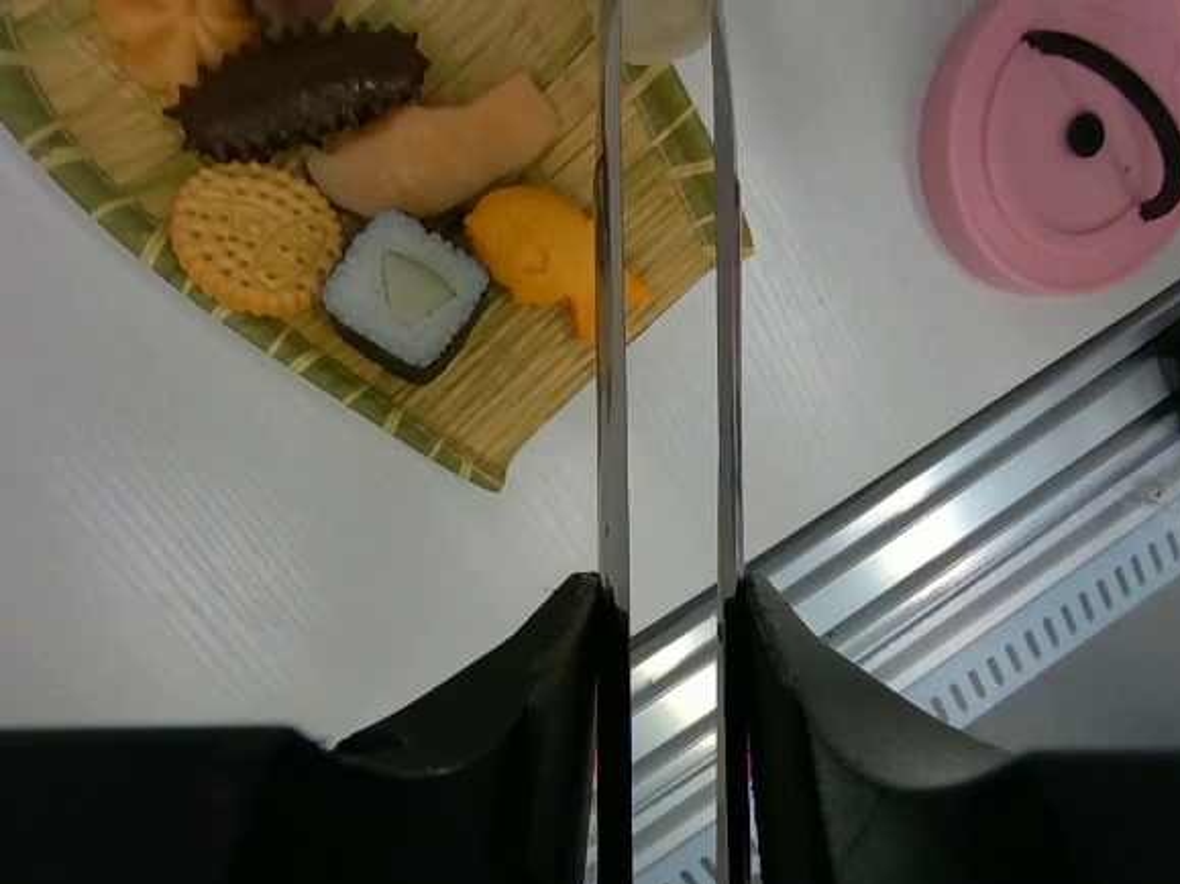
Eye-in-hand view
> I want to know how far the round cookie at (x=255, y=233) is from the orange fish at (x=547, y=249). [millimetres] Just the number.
86
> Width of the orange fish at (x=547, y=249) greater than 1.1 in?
Yes
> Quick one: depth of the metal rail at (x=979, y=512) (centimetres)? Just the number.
36.0
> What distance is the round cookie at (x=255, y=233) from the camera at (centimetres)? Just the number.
23.5
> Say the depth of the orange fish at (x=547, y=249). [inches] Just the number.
10.0
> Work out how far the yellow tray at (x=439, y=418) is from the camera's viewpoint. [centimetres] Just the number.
26.7
